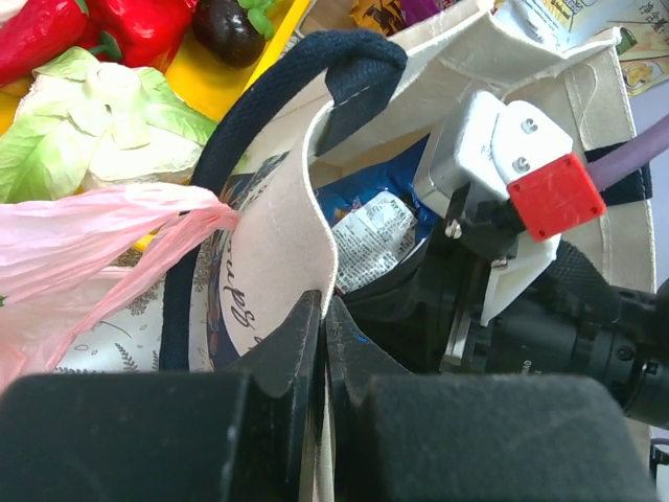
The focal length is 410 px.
The distance between the lens and the surface at (592, 314) is 6.5 inches.
Between the surface at (312, 136) and the surface at (378, 28), the one more in the foreground is the surface at (312, 136).
Seen from the camera, the surface at (526, 71) lies at a depth of 9.2 inches.
